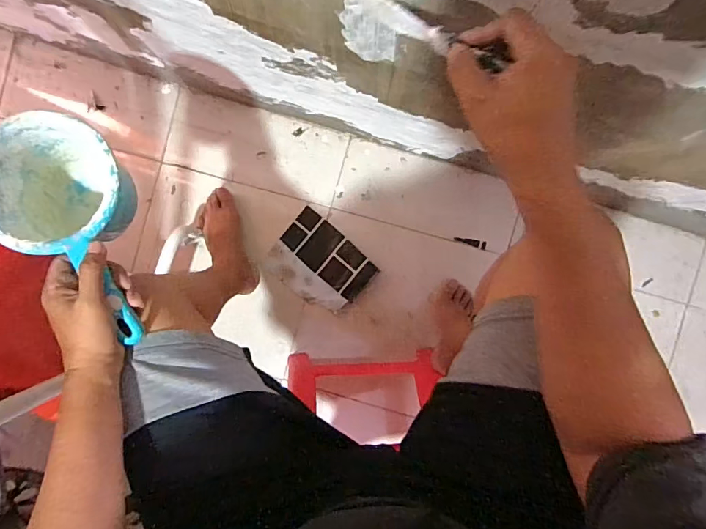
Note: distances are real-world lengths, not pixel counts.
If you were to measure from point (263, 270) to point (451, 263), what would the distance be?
1.349 feet

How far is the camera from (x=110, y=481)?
0.373 metres

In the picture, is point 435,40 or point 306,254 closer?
point 435,40

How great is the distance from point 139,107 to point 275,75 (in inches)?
16.13

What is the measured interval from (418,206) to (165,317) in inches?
25.02

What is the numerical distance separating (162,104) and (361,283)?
60.9 centimetres

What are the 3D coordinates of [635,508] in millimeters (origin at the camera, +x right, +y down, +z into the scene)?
(190, 165, 312)

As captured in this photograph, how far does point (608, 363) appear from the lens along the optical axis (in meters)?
0.344

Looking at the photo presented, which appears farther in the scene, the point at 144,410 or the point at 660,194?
the point at 660,194

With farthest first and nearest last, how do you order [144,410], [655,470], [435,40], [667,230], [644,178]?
[667,230]
[644,178]
[144,410]
[435,40]
[655,470]

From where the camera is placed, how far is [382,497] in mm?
444

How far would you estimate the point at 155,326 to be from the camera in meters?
0.475

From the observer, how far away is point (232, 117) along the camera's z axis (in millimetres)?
985

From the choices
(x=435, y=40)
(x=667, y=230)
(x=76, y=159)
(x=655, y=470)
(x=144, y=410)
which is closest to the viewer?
(x=655, y=470)

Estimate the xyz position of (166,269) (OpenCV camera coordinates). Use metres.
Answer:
(-0.355, 0.010, 0.816)

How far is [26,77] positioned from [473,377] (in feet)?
3.829

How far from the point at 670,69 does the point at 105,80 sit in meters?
1.040

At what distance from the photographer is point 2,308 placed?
1.934 ft

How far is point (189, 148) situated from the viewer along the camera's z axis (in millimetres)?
980

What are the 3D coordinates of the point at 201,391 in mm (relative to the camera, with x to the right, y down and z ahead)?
(-161, 135, 458)

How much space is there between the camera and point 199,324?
1.843 ft

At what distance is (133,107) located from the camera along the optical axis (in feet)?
3.181

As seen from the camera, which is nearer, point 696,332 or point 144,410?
point 144,410
